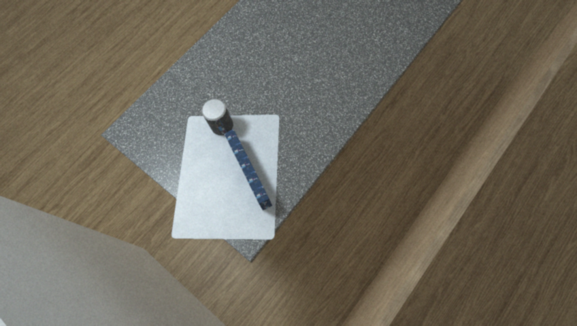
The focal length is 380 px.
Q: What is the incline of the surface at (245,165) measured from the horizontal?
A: 0 degrees.
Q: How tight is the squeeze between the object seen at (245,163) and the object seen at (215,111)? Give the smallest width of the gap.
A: 1.3 in.
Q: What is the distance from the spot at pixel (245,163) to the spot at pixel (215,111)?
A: 7.3 in.
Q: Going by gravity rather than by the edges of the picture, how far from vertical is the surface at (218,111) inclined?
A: 89 degrees.
